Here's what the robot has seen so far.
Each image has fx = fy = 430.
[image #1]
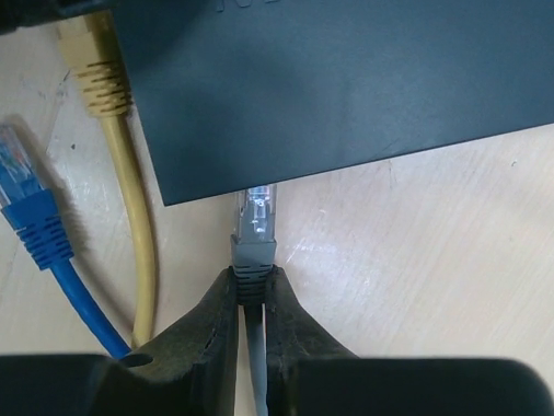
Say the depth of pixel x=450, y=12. 11.2 centimetres
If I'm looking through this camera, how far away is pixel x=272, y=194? 13.2 centimetres
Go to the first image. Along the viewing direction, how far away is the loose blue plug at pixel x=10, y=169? 12.0 centimetres
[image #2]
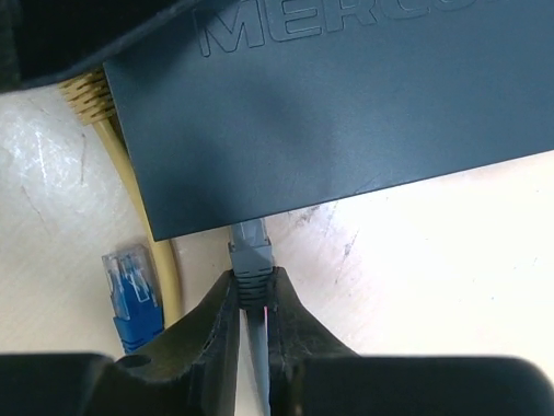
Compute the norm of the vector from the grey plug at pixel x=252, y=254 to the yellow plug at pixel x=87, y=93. 6.2 centimetres
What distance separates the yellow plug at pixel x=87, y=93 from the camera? 11.0 centimetres
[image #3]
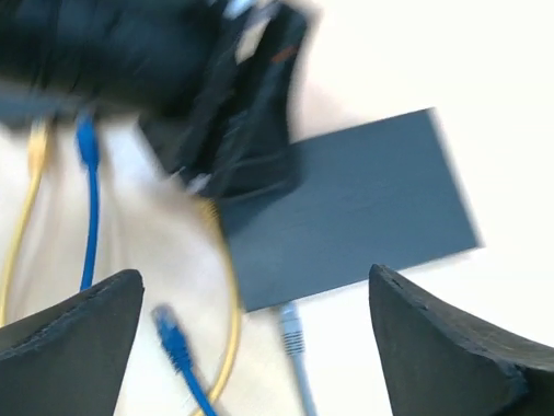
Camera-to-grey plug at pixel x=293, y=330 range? 26.7 centimetres
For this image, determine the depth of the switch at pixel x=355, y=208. 27.4 centimetres
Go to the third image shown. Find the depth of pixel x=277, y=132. 22.5 centimetres
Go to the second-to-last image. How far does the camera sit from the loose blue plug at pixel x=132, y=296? 14.0 centimetres
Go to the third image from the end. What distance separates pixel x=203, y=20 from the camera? 10.5 centimetres
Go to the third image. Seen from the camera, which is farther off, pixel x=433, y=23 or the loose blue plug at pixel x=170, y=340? pixel x=433, y=23
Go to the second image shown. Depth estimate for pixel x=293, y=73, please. 10.4 centimetres
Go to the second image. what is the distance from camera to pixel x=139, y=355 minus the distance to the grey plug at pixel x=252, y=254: -5.0 centimetres
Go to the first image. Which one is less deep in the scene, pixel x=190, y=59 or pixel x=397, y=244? pixel x=190, y=59
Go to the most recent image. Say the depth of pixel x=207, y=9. 17.5 centimetres
